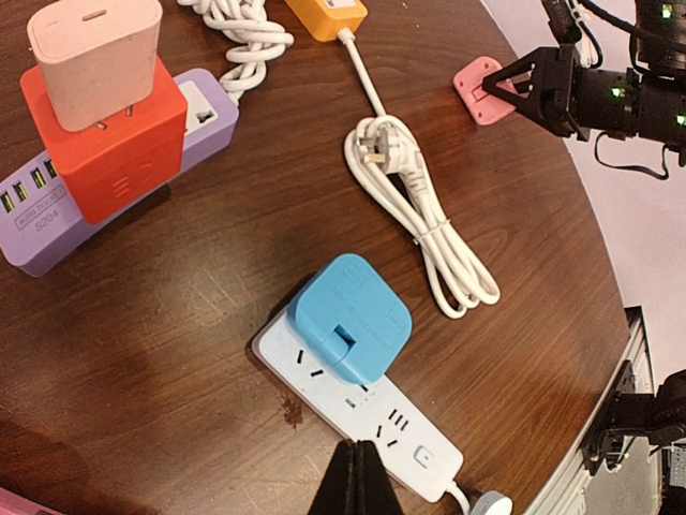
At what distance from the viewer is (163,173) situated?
0.523 ft

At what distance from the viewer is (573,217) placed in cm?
43.3

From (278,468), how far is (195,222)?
16.1cm

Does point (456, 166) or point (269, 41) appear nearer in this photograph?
point (269, 41)

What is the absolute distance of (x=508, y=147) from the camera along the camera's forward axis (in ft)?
1.25

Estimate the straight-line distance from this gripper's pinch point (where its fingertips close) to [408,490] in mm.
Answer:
190

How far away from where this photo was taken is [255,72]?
222 mm

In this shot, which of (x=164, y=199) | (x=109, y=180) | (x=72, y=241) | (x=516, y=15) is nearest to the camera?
(x=109, y=180)

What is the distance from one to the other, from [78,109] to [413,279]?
240 millimetres

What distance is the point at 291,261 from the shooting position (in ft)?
0.76

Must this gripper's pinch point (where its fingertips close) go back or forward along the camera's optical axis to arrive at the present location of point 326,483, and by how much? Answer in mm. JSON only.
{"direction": "back", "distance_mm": 24}

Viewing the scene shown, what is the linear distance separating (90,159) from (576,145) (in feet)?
1.94

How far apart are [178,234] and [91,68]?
129 mm

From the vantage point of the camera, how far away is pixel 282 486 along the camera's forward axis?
197 millimetres

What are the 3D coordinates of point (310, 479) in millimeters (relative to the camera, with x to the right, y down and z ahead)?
(-27, 137, 206)

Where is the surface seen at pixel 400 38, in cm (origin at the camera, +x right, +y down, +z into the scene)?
(5.2, -24.7, 33.2)

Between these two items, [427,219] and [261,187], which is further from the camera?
[427,219]

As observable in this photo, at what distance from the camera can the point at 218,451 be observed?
185 millimetres

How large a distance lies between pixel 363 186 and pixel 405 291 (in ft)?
0.28

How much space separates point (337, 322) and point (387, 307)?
0.112 feet

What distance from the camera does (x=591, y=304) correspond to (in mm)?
417

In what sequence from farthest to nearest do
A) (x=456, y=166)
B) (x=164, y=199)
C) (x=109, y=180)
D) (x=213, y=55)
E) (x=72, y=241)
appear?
(x=456, y=166)
(x=213, y=55)
(x=164, y=199)
(x=72, y=241)
(x=109, y=180)

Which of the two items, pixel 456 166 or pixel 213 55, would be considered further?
pixel 456 166

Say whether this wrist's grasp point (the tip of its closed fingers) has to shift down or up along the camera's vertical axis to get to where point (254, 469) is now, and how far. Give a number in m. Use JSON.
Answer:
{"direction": "down", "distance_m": 0.070}

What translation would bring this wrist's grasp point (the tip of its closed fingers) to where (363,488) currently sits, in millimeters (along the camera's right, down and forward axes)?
(1, -6, -26)

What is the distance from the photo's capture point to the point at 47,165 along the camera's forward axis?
0.457ft

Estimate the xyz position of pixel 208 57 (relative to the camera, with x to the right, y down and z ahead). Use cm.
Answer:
(-10.9, -15.9, 22.6)
